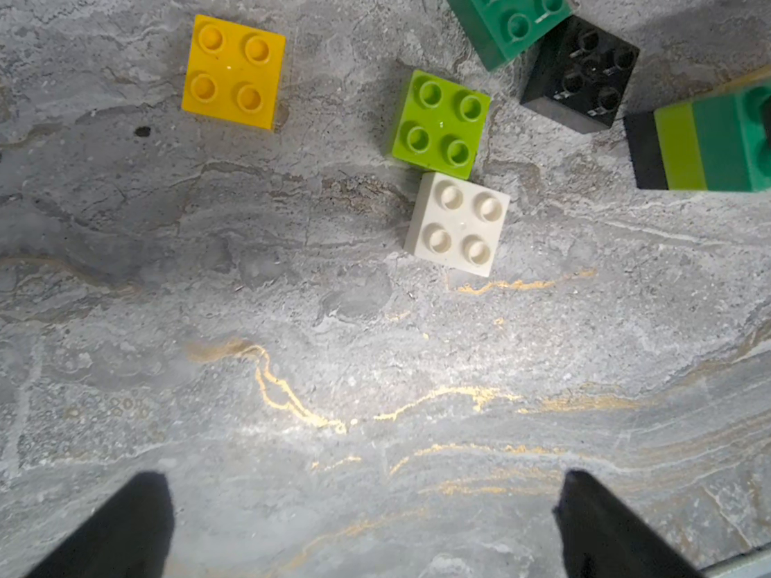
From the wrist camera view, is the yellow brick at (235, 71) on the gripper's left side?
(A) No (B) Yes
(B) Yes
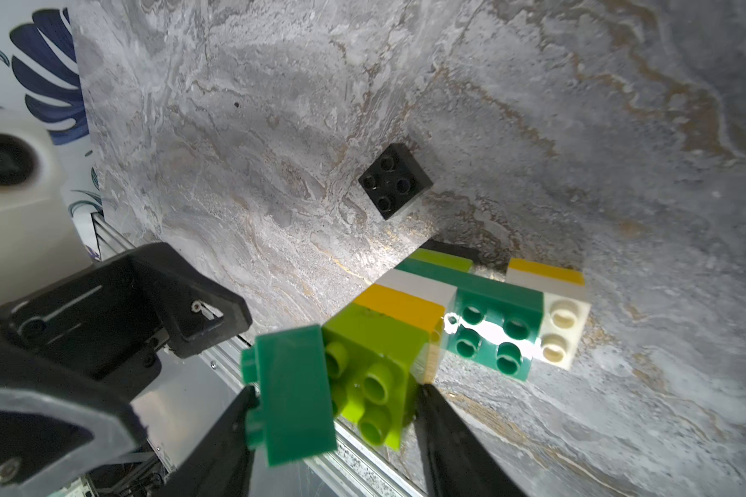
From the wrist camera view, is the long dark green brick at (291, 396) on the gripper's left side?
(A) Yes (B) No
(A) Yes
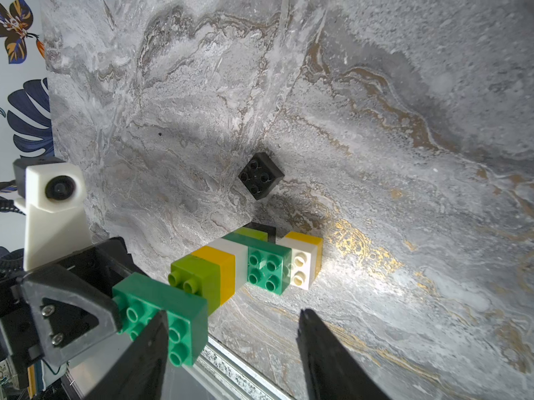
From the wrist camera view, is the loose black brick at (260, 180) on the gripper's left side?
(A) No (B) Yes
(A) No
